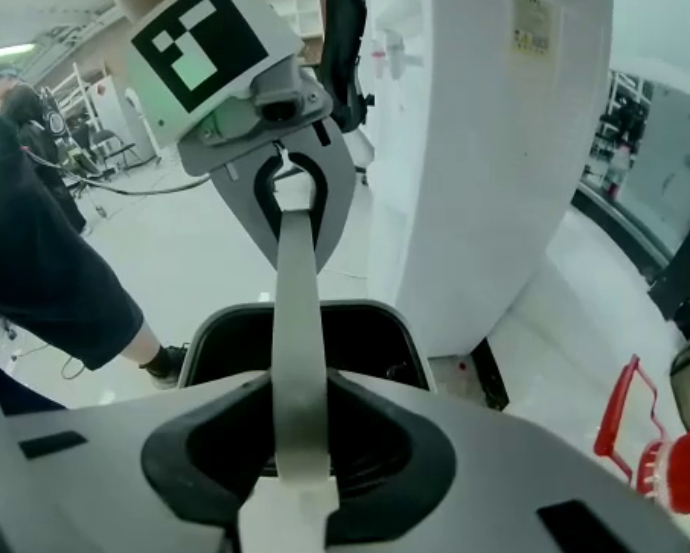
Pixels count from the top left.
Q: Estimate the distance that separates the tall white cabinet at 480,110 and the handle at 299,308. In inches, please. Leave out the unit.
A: 11.1
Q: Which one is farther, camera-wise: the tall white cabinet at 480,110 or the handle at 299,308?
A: tall white cabinet
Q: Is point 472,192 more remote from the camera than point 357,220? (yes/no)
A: No
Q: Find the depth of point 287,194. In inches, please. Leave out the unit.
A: 49.7
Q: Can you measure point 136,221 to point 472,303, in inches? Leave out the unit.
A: 78.9
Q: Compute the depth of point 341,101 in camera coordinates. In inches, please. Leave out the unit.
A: 38.2
